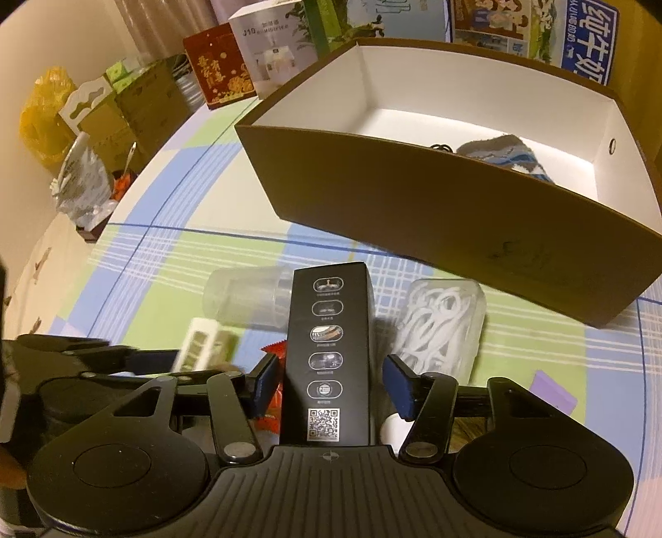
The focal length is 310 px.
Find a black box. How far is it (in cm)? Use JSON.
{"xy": [332, 309], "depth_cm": 16.5}
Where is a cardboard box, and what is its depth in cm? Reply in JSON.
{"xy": [341, 155], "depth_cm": 19.6}
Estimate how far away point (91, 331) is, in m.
0.29
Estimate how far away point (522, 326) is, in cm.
21.1
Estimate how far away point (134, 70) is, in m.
0.86
